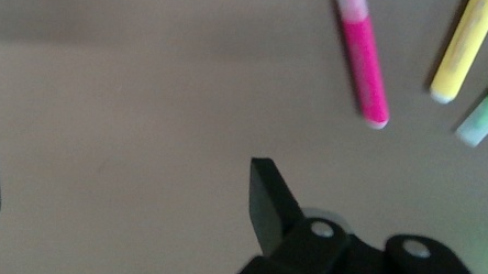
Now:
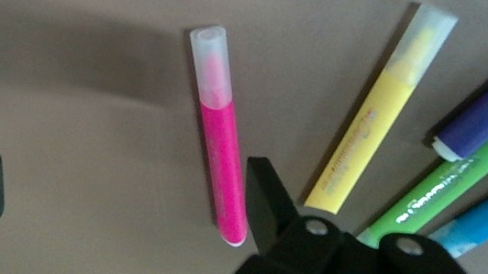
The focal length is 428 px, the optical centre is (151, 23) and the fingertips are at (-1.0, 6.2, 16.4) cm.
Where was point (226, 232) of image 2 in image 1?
[372, 115]
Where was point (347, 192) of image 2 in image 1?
[468, 67]
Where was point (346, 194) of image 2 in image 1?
[467, 69]
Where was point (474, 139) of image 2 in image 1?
out of view
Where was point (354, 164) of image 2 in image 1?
[471, 44]
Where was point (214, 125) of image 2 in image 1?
[356, 35]
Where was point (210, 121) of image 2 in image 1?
[352, 33]
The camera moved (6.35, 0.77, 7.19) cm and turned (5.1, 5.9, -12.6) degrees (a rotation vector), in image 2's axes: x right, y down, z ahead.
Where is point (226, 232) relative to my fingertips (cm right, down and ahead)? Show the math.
Match in image 1: (372, 115)
Lens distortion: small
Corrected for the turn = (372, 115) rotated by (-5.1, -5.9, 12.6) degrees = (296, 191)
Disparity in x = 296 − 226 = 70 px
Pixels from centre = 296 − 151 = 145 px
Depth = (focal length × move right − pixels from centre × move ahead) / disparity = (428 × 6.35 − 145 × 7.19) / 70 = (2717.8 − 1042.55) / 70 = 1675.25 / 70 = 23.9 cm
Right of the camera = (x − centre x) × depth / focal length = (226 − 151) × 23.9 / 428 = 4.2 cm
Down from the camera = (y − centre y) × depth / focal length = (232 − 23) × 23.9 / 428 = 11.7 cm
Offset = (right, down, depth) − fingertips = (4.2, 11.7, 23.9) − (-1.0, 6.2, 16.4) = (5.2, 5.5, 7.5) cm
Between the fingers? no
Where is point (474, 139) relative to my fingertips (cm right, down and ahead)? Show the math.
Match in image 1: out of view, so can't triangulate
Depth ≈ 20.6 cm
Right of the camera ≈ 15.8 cm
Down from the camera ≈ 5.6 cm
Offset = (right, down, depth) − fingertips = (15.8, 5.6, 20.6) − (-1.0, 6.2, 16.4) = (16.8, -0.6, 4.2) cm
Between the fingers? no
